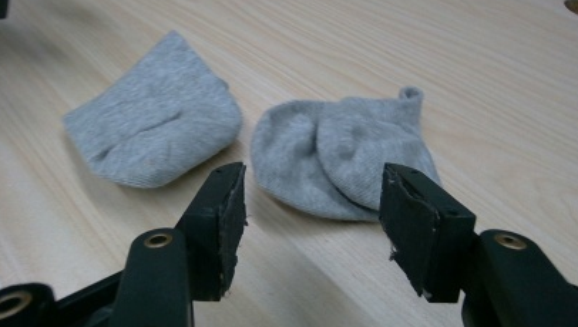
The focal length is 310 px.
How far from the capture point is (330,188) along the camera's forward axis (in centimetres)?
14.3

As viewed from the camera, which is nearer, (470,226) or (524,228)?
(470,226)

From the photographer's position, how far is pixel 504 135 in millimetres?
189

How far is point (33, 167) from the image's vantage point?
153 millimetres

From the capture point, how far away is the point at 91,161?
14.2cm

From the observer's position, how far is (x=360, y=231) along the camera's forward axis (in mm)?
145

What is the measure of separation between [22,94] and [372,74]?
22.1 cm

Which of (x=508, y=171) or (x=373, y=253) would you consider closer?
(x=373, y=253)

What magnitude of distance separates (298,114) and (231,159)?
0.144 feet

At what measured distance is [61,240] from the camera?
13.2cm

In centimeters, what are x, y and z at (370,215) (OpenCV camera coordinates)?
(3.8, 2.4, 14.3)

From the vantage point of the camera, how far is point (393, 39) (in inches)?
9.64

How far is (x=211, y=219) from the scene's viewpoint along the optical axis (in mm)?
69

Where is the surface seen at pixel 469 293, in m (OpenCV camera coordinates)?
(0.040, 0.029, 0.068)

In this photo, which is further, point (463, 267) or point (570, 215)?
point (570, 215)

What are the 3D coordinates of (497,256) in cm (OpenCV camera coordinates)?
(4.2, 1.9, 6.1)

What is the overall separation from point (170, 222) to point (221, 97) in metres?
0.075

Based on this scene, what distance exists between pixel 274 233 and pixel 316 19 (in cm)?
19.1

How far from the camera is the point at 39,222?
13.6 centimetres

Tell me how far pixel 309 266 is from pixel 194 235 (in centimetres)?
7.6

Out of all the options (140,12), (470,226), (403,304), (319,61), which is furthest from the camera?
(140,12)

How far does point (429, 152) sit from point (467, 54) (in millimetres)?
129

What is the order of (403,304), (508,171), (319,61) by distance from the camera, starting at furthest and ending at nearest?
(319,61)
(508,171)
(403,304)
